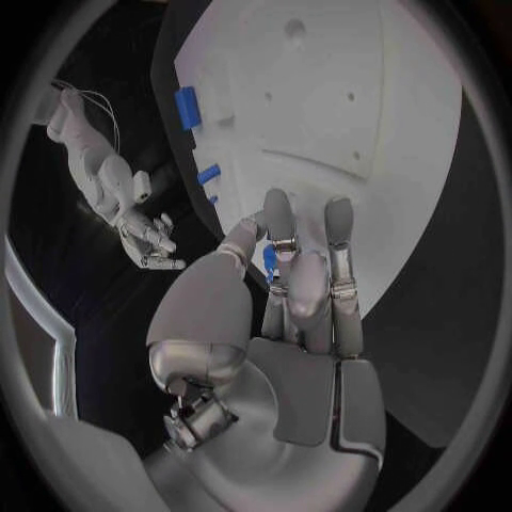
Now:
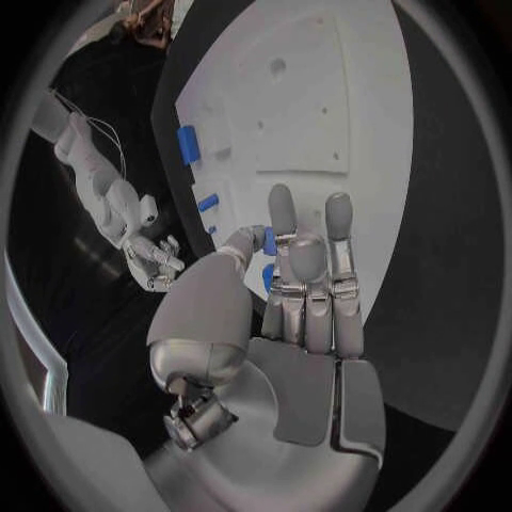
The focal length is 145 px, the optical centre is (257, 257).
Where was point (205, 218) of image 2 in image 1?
[206, 187]
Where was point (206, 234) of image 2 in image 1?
[208, 201]
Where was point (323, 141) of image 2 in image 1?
[345, 133]
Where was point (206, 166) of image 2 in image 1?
[207, 132]
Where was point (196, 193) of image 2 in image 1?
[197, 159]
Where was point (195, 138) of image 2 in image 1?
[196, 100]
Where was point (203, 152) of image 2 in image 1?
[204, 116]
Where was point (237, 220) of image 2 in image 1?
[239, 194]
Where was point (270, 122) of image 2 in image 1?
[281, 95]
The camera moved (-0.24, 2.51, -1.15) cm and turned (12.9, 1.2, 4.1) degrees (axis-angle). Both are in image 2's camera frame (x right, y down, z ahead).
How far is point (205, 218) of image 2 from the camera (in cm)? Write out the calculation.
Same point in image 1: (206, 187)
Lens distortion: too large to triangulate
Depth ≈ 33.0 cm
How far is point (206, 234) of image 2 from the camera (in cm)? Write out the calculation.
Same point in image 1: (208, 201)
Lens distortion: too large to triangulate
Depth ≈ 43.4 cm
